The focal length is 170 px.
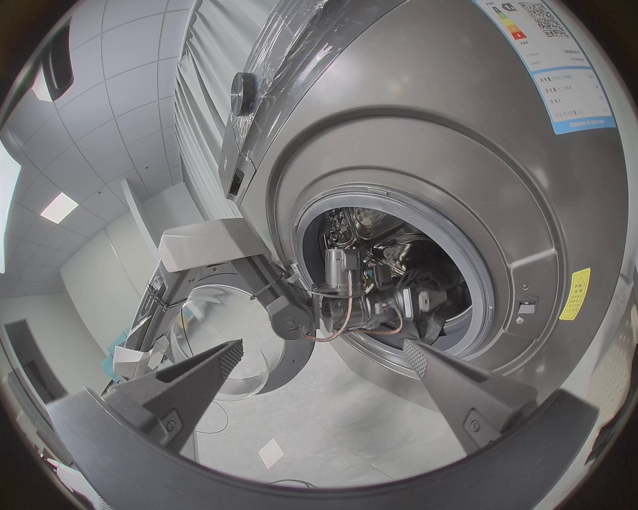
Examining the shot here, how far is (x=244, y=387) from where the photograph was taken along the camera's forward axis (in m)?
0.379

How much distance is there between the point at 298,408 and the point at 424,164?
0.835 meters

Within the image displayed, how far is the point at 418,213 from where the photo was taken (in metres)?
0.132

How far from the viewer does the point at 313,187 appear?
0.209m

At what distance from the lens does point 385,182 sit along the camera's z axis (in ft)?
0.469

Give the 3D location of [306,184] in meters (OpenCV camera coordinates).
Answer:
(-0.016, -0.091, 0.213)

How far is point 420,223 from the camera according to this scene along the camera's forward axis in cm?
13.5

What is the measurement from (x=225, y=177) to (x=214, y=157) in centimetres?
119.2

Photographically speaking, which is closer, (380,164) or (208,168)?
(380,164)

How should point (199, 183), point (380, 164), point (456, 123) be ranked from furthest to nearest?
point (199, 183), point (380, 164), point (456, 123)

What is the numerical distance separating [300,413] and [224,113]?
181.7 cm

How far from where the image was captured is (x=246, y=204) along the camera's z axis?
356mm

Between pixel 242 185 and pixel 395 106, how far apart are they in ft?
1.006

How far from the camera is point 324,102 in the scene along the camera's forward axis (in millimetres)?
120

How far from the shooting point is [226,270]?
1.123 feet

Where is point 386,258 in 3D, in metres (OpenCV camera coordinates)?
(0.234, 0.013, 0.585)

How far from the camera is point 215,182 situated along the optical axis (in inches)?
53.39

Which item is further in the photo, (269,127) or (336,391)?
(336,391)

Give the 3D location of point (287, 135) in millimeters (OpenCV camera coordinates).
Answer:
(-36, -133, 168)

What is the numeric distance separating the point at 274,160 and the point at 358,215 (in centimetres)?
41.3

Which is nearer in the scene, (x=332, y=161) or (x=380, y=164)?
(x=380, y=164)

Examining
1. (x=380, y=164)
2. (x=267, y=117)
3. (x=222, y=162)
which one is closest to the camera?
(x=380, y=164)

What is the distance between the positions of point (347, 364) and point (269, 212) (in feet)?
1.950
